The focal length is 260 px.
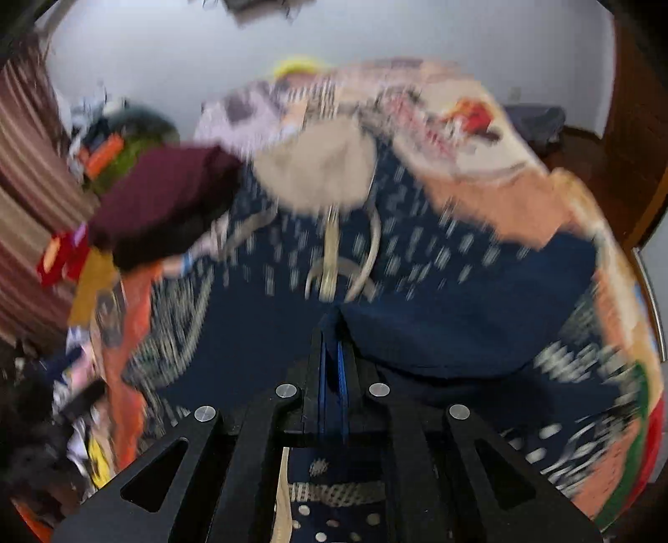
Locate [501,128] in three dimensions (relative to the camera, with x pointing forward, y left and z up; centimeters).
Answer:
(35.8, -34.7, 29.4)

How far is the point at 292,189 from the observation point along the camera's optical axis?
0.273 meters

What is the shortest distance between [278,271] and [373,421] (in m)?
0.190

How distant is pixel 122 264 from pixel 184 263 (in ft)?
0.590

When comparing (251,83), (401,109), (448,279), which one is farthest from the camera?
(251,83)

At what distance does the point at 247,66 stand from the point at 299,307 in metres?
1.434

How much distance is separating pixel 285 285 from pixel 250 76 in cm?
141.0

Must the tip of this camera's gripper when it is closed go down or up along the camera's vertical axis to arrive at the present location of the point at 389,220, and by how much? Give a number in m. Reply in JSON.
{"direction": "up", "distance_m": 0.089}

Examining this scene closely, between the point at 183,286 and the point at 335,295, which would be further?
the point at 183,286

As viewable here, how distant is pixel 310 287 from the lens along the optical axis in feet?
0.739

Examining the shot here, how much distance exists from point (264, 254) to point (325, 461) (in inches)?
7.48

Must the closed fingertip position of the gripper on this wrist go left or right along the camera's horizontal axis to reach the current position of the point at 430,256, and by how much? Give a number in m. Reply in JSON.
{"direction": "right", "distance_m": 0.085}

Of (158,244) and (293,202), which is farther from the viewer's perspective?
(158,244)

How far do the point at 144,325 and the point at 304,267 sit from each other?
272 mm

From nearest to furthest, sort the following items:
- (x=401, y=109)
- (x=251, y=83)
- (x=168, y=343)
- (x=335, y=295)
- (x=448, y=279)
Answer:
1. (x=448, y=279)
2. (x=335, y=295)
3. (x=168, y=343)
4. (x=401, y=109)
5. (x=251, y=83)

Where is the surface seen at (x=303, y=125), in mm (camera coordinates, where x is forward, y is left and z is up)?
(465, 46, 313)

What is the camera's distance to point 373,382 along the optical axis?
0.079 m

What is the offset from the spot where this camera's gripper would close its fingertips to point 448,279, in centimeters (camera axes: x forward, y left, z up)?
(5.3, -9.2, 3.5)

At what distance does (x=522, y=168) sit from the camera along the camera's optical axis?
0.874 feet

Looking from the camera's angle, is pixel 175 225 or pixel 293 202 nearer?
pixel 293 202

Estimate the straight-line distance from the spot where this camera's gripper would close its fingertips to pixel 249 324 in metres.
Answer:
0.106

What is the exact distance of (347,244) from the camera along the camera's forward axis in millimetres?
228

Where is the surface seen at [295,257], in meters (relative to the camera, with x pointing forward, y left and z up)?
(0.243, 0.029, 0.019)

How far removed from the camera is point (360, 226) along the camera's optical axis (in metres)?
0.230

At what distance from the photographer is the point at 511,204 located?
22.8cm

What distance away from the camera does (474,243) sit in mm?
179

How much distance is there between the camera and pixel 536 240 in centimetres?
17.0
